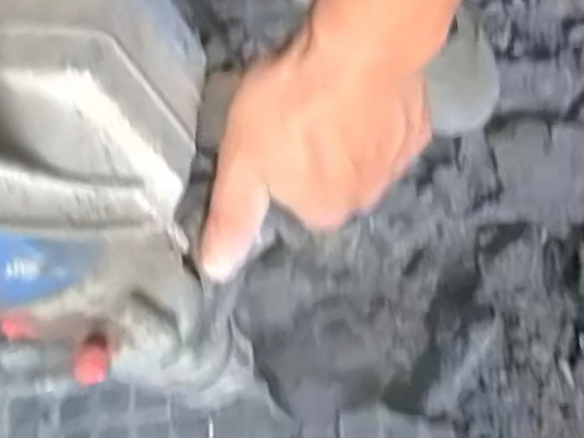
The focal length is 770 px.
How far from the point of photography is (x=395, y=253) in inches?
23.84

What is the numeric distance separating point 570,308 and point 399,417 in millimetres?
154

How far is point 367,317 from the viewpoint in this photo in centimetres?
60.1

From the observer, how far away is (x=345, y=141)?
33.3 centimetres

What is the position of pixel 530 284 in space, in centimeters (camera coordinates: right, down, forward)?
(18.4, 5.0, 58.6)

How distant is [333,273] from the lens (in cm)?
60.8

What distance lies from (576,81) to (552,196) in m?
0.120

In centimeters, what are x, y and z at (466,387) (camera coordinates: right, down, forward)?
(12.6, 12.1, 55.7)

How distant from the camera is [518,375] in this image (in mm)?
562

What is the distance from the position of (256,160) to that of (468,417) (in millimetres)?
322

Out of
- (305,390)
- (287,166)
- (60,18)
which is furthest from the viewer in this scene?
(305,390)

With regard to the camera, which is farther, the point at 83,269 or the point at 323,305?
the point at 323,305

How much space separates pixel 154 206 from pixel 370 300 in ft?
1.068

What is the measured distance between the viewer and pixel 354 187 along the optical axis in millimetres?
356

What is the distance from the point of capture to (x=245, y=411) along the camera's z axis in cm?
56.4

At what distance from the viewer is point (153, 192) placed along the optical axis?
1.000 feet

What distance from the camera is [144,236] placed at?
1.004 ft

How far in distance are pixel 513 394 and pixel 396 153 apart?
11.04 inches

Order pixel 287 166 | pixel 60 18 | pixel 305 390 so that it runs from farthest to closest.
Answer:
pixel 305 390 → pixel 287 166 → pixel 60 18

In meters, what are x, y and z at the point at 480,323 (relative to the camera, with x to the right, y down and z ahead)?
(0.135, 0.074, 0.546)

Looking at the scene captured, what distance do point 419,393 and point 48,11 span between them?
40.2cm
